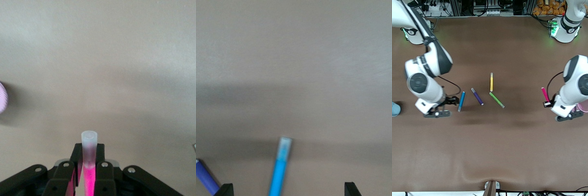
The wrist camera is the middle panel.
[request] In this image, how far are the gripper's fingertips from the blue marker seen at 278,184? (in meters)
[reply] 0.131 metres
